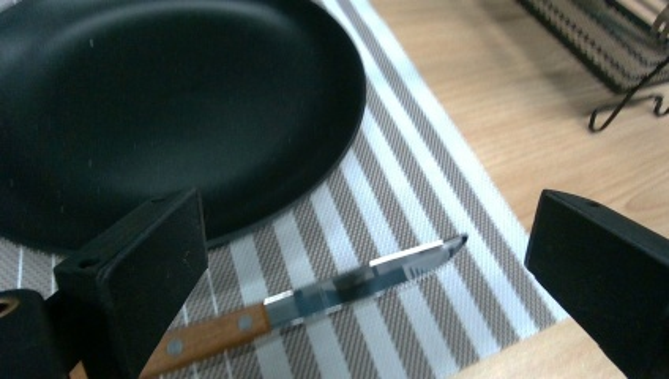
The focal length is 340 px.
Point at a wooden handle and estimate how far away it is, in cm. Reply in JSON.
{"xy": [188, 343], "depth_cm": 13.3}
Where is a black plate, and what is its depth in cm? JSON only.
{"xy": [171, 95], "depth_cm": 20.2}
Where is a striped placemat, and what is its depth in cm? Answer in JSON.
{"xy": [409, 193], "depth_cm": 19.1}
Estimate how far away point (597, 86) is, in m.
0.255
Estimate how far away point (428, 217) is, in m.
0.185
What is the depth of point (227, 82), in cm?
21.1
